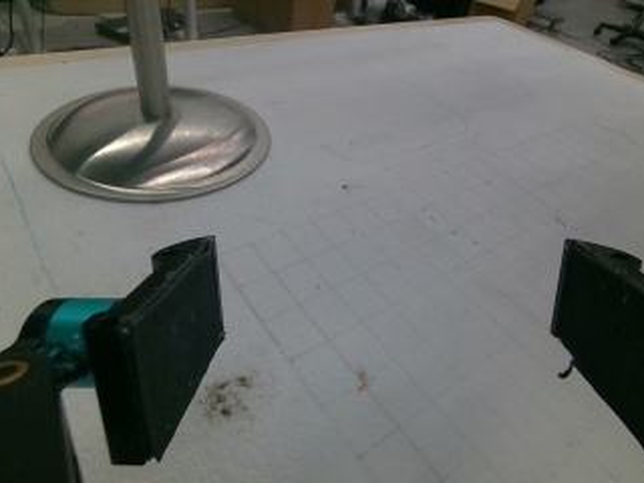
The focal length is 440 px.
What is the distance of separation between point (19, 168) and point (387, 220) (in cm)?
22.0

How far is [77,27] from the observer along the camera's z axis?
6.557ft

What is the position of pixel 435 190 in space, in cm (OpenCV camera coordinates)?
(7.8, -3.5, 29.7)

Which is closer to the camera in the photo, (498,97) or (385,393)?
(385,393)

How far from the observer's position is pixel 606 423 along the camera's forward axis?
18.1cm

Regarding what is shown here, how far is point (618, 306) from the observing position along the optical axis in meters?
0.07

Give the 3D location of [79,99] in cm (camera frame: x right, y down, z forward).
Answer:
(-17.7, -10.4, 32.8)

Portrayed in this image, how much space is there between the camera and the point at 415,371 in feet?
0.63

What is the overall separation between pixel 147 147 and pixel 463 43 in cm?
44.8

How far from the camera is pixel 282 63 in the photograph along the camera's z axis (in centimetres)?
42.8

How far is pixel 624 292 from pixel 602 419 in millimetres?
145

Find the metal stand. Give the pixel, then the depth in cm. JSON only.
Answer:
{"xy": [151, 141], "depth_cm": 28.4}

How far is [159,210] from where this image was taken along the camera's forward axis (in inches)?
9.88

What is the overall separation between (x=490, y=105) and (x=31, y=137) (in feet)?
1.24

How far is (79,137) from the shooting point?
28.2cm

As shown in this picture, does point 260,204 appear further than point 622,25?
No

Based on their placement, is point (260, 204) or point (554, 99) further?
point (554, 99)

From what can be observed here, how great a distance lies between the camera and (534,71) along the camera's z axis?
0.51 m
